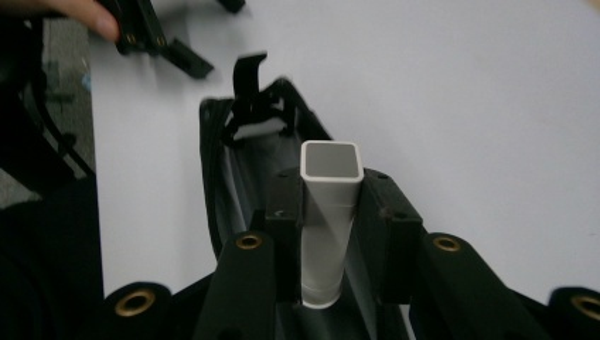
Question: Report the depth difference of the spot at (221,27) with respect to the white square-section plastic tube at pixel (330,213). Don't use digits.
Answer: Two hundred twenty-three millimetres.

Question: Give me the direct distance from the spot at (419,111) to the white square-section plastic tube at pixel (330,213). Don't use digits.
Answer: Two hundred three millimetres.

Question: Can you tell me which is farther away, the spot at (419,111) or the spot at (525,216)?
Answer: The spot at (419,111).

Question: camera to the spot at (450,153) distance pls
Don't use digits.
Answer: Two hundred forty-eight millimetres.

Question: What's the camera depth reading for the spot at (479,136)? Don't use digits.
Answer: Two hundred fifty-five millimetres.

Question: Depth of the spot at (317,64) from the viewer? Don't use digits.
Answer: Two hundred ninety-five millimetres.

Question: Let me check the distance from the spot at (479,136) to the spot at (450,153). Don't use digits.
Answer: Thirty-one millimetres.

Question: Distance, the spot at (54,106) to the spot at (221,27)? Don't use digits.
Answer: One thousand one hundred ninety-eight millimetres.

